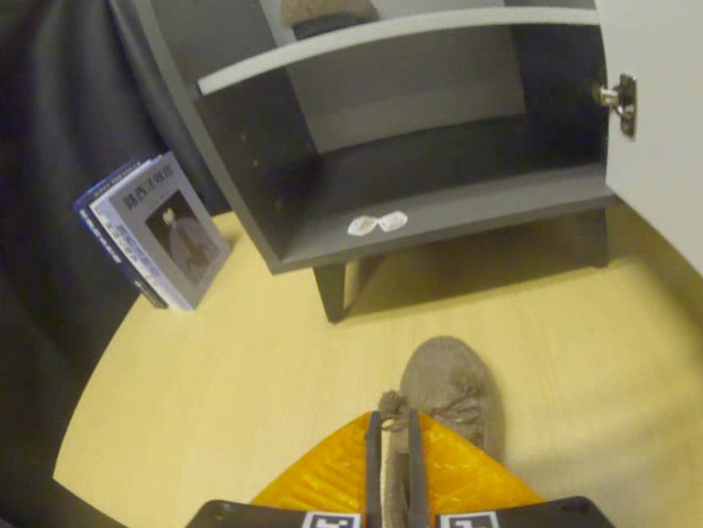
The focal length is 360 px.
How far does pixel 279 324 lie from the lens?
0.466 metres

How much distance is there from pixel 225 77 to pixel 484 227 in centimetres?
26.7

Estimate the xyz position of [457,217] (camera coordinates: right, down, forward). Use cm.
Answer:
(9.7, -4.9, 31.7)

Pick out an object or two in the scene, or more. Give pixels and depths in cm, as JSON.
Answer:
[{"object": "shoe cabinet", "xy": [393, 87], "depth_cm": 51.7}, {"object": "small white scrap", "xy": [370, 223], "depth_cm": 35.4}]

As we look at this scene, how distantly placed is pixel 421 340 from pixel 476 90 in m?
0.464

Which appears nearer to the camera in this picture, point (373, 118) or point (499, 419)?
point (499, 419)

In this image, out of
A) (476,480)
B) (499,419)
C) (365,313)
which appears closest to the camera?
(476,480)

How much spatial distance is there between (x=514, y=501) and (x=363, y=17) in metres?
0.361

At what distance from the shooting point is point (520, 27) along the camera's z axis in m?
0.370

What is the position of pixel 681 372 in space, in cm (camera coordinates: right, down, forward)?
(31.1, 11.9, 21.9)

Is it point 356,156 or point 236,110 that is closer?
point 236,110

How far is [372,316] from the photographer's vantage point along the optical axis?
417 mm

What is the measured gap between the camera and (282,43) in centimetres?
43.4

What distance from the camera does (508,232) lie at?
45.3 centimetres

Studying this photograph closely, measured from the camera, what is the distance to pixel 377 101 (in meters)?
0.536

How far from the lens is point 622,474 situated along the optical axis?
0.179m

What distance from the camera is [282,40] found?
430 mm

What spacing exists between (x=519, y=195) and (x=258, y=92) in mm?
318
